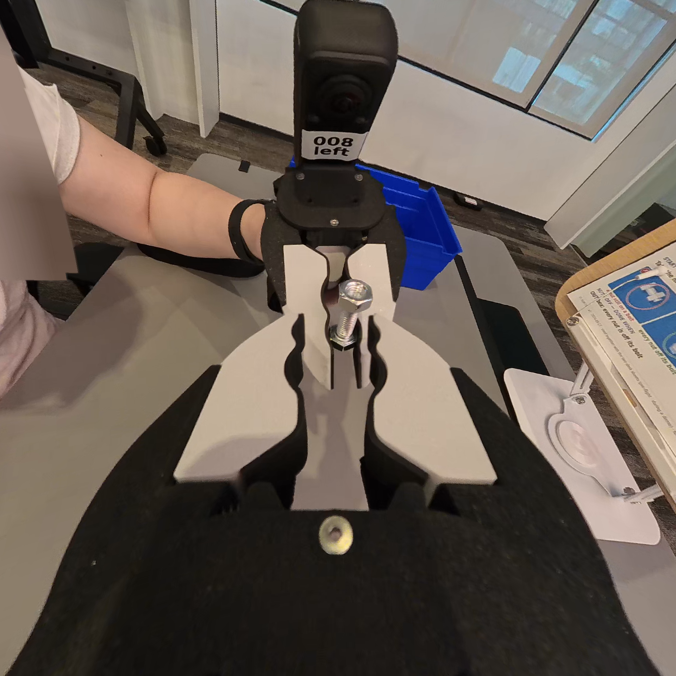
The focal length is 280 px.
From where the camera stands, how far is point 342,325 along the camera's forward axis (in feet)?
0.523

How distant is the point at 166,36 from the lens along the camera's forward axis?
183.3 cm

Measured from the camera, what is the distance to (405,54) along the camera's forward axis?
2096 mm

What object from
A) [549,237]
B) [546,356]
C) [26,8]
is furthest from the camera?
[549,237]

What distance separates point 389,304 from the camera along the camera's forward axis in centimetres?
17.5

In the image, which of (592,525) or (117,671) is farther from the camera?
(592,525)

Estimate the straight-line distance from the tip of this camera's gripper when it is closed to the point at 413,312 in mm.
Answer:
371

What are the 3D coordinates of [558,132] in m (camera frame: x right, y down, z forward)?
(1.865, -1.734, 2.398)

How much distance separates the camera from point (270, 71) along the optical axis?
2.131 metres

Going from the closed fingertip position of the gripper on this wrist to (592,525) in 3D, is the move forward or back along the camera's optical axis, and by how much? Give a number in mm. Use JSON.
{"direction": "forward", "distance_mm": 198}

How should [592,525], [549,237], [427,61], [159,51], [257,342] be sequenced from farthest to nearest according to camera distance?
[549,237]
[427,61]
[159,51]
[592,525]
[257,342]

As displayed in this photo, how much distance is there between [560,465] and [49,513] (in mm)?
550

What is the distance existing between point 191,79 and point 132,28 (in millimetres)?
368

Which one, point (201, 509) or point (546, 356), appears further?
point (546, 356)

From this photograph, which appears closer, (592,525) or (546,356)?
(592,525)

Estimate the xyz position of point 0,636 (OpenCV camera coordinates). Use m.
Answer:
(-0.221, 0.195, 0.186)

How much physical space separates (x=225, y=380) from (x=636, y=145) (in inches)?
145.22

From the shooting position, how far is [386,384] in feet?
0.282

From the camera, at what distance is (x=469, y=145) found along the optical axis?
8.113ft

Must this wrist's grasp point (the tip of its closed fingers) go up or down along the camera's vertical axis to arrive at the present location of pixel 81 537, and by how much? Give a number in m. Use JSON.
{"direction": "down", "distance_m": 0.046}

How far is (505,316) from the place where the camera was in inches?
21.81

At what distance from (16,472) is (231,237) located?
0.275m

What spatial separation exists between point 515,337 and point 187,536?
23.35 inches

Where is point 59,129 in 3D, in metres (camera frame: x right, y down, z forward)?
(-0.260, -0.195, 0.265)

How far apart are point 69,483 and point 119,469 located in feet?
0.883

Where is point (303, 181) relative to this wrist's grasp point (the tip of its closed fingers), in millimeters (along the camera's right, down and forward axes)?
(-22, -94, 45)

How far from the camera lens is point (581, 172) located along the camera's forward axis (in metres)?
2.627
